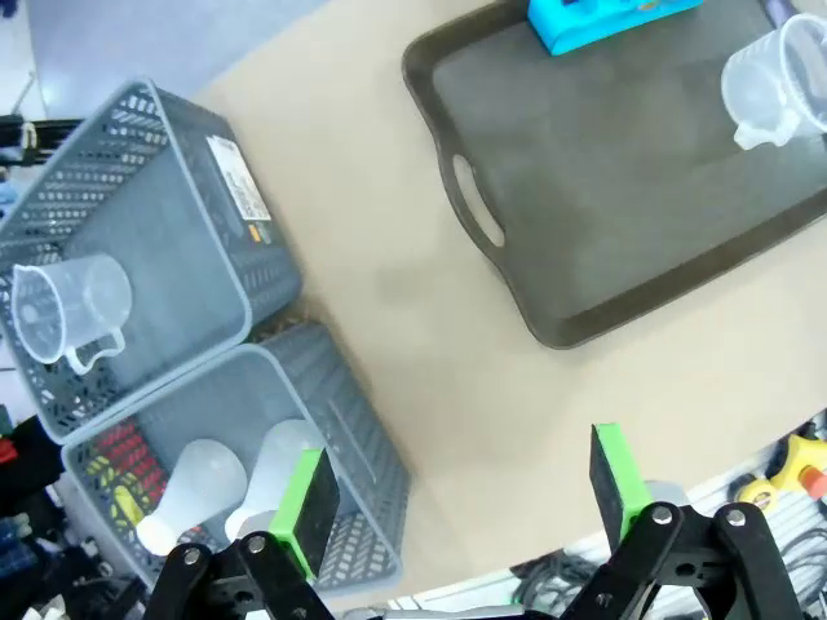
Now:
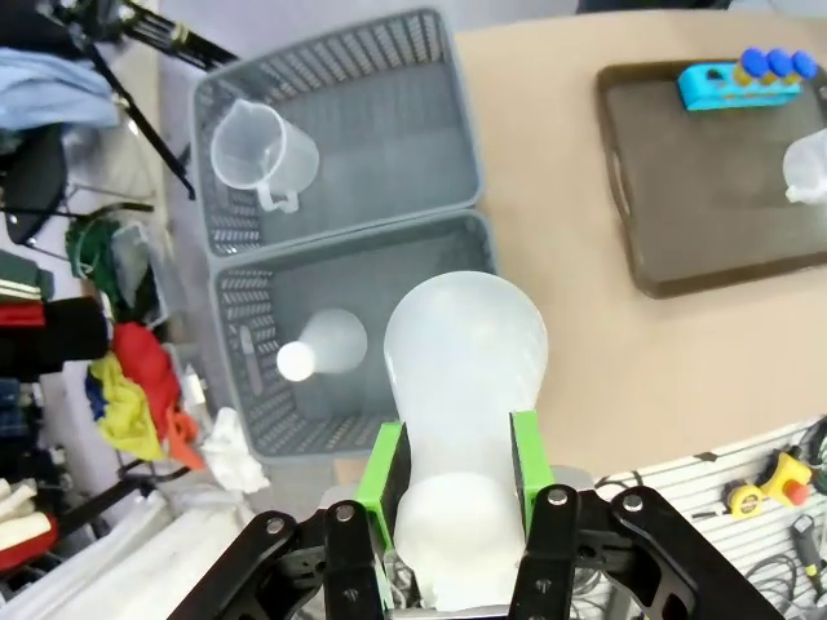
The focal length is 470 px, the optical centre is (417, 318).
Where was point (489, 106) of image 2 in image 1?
[282, 151]
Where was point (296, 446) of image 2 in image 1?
hidden
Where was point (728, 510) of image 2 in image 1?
hidden
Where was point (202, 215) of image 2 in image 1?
[30, 396]
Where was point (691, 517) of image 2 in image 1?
hidden
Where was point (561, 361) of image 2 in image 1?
[465, 444]
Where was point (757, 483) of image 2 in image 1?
[768, 475]
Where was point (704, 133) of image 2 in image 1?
[591, 84]
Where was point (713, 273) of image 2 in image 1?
[648, 282]
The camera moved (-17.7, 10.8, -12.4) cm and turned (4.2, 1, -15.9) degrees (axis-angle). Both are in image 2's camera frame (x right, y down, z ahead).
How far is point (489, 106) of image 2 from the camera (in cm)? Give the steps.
In image 1: (282, 151)
Lens distortion: too large to triangulate
Depth by eye: about 53.4 cm
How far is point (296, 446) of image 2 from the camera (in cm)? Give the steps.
In image 1: hidden, so can't triangulate
Depth by eye: about 52.0 cm
